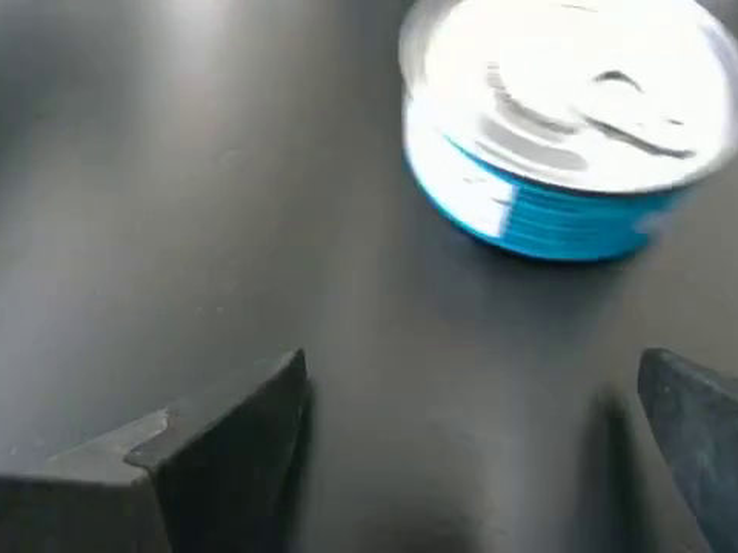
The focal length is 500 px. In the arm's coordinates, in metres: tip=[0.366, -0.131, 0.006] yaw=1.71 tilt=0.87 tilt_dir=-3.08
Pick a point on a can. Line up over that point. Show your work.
Can: at (581, 99)
Going straight down, the gripper lands at: (470, 379)
Gap right in the image ~ 0.021 m
Gap up in the image ~ 0.053 m
Image right, in the arm's axes = (cos(yaw), sin(yaw)) = (cos(1.71), sin(1.71)) = (-0.139, 0.990)
Image up, in the arm's axes = (-sin(yaw), cos(yaw)) = (-0.990, -0.139)
Move = gap right * image right + gap up * image up = 0.021 * (-0.139, 0.990) + 0.053 * (-0.990, -0.139) = (-0.055, 0.013) m
New position = tip + move = (0.366, -0.131) + (-0.055, 0.013) = (0.311, -0.118) m
Distance to move = sqrt((-0.055)**2 + 0.013**2) = 0.057 m
Lined up before the move (within 0.02 m)? 0.057 >= 0.02, so no
